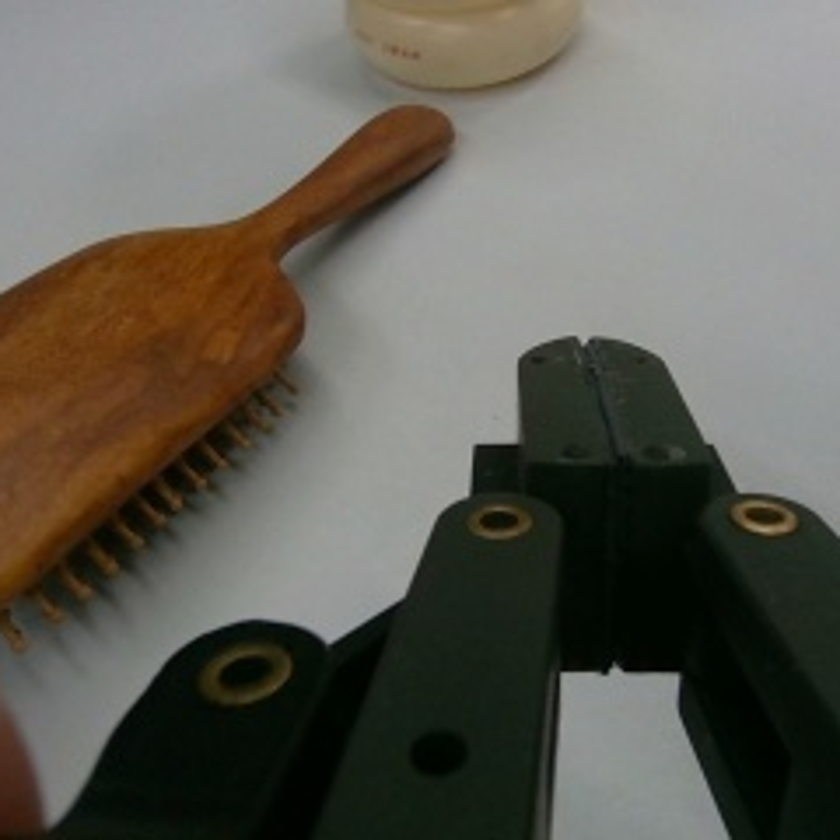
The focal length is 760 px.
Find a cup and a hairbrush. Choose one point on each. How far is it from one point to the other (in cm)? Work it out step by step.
Cup: pixel (467, 40), depth ≈ 29.6 cm
Hairbrush: pixel (54, 421), depth ≈ 18.3 cm
Offset in the image plane ≈ 17.4 cm
Depth offset = 29.6 - 18.3 = 11.3 cm
Distance = sqrt(offset in the image plane^2 + depth offset^2) = sqrt(17.4^2 + 11.3^2) = 20.7 cm
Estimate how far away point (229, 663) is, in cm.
6.1
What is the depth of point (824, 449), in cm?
20.3
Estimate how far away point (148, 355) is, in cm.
19.4
